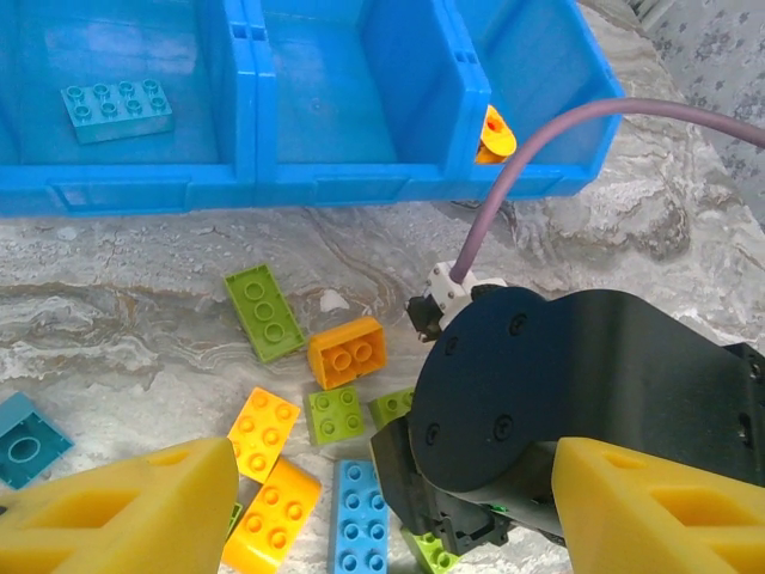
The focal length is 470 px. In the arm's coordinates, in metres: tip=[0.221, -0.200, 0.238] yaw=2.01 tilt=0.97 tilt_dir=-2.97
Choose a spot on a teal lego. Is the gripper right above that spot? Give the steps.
Teal lego: at (115, 110)
Going straight down, the gripper lands at: (264, 502)
Error right in the image ≈ -0.132 m
Error up in the image ≈ 0.240 m
Image right, in the arm's axes = (cos(yaw), sin(yaw)) = (cos(2.01), sin(2.01)) = (-0.425, 0.905)
Image up, in the arm's axes = (-sin(yaw), cos(yaw)) = (-0.905, -0.425)
Move = error right * image right + error up * image up = -0.132 * (-0.425, 0.905) + 0.240 * (-0.905, -0.425) = (-0.161, -0.221) m
New position = tip + move = (0.221, -0.200) + (-0.161, -0.221) = (0.060, -0.421) m
Length of the move = sqrt((-0.161)^2 + (-0.221)^2) = 0.273 m
Lined up (within 0.02 m)? 0.273 >= 0.02, so no
